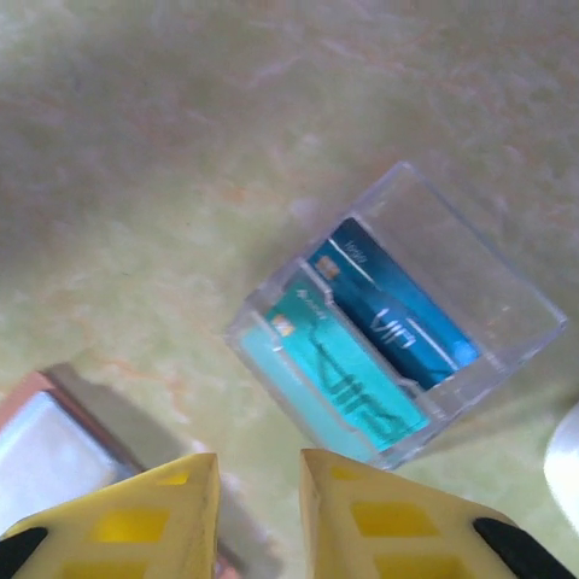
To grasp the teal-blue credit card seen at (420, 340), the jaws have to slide right.
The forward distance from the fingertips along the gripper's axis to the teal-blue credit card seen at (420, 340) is 119 mm.
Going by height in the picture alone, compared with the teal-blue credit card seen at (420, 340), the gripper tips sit lower.
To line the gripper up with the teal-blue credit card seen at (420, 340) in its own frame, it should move 77 mm right and 40 mm down.
